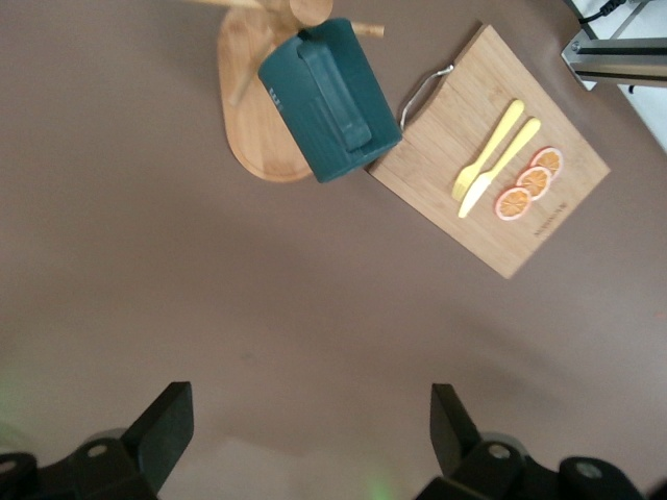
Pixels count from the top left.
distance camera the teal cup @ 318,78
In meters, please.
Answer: 0.262
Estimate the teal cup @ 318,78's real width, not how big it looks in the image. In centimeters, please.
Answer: 7.2
